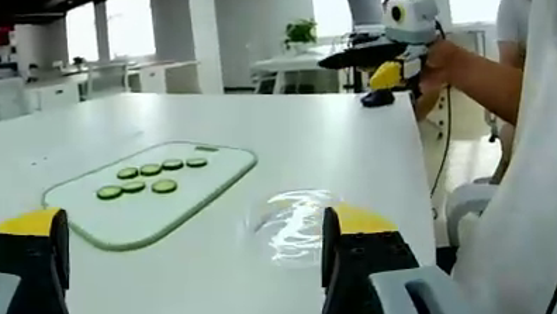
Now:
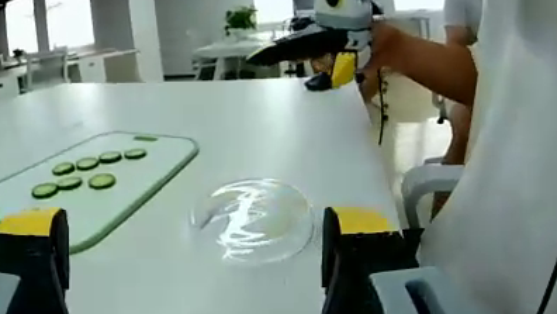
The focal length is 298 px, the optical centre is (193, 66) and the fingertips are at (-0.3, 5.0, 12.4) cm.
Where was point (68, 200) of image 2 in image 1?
[129, 202]
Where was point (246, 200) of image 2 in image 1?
[301, 208]
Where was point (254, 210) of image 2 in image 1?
[307, 218]
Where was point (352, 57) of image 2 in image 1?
[396, 65]
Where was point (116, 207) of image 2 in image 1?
[176, 210]
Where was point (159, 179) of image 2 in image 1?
[219, 186]
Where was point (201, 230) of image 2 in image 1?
[255, 233]
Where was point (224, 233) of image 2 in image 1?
[276, 236]
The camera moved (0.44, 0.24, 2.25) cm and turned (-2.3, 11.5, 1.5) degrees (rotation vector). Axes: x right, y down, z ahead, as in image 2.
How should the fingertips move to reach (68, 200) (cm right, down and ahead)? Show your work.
In image 1: (129, 202)
Lens distortion: too large to triangulate
Estimated depth ≈ 28.2 cm
Right of the camera ≈ -13.7 cm
Down from the camera ≈ 14.7 cm
From the fingertips = (right, down, depth) - fingertips = (-13.7, 14.7, 28.2) - (-0.3, 5.0, 12.4) = (-13.4, 9.7, 15.8) cm
Would the fingertips close on that exact spot? no
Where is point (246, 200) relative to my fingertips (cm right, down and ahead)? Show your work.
In image 1: (301, 208)
Lens distortion: too large to triangulate
Estimated depth ≈ 27.0 cm
Right of the camera ≈ 5.3 cm
Down from the camera ≈ 13.2 cm
From the fingertips = (right, down, depth) - fingertips = (5.3, 13.2, 27.0) - (-0.3, 5.0, 12.4) = (5.6, 8.2, 14.6) cm
Would the fingertips close on that exact spot? no
